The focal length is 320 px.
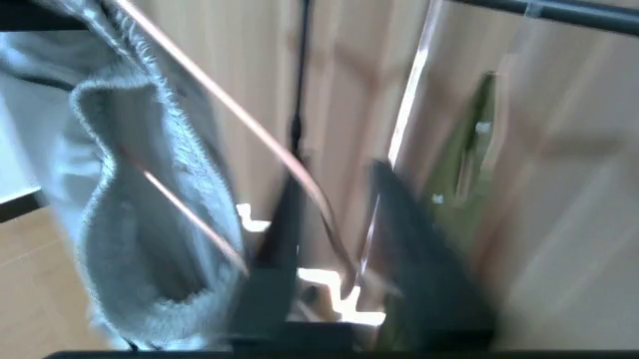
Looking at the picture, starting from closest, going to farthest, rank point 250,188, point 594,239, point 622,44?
point 622,44
point 594,239
point 250,188

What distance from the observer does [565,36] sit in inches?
19.29

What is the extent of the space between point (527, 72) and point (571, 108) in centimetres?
9.2

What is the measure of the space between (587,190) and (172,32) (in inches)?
45.76

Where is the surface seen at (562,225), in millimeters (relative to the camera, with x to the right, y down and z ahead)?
(497, 90, 657)

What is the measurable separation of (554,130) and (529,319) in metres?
0.533

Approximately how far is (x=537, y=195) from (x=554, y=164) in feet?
0.264

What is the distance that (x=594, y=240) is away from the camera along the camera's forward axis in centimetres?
63.7

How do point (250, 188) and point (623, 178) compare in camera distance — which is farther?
point (250, 188)

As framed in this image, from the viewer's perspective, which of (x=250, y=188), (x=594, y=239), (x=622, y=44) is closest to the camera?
(x=622, y=44)

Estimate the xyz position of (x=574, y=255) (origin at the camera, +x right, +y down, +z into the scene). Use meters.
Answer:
(0.537, 0.155, 0.677)

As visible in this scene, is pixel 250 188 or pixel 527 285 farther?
pixel 250 188

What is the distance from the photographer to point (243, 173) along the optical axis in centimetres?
129.8

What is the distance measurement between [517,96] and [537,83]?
3.6 centimetres

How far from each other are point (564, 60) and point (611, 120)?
124mm

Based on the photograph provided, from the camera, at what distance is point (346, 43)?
70.9 centimetres

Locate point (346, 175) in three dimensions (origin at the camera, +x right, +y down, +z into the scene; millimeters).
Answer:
(86, -18, 946)

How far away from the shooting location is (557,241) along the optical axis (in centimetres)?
68.0

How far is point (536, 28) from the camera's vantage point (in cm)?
50.5

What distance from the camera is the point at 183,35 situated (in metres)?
1.011

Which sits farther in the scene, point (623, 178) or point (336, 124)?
point (336, 124)

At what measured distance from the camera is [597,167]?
0.565 m

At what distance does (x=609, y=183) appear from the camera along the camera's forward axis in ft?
1.869
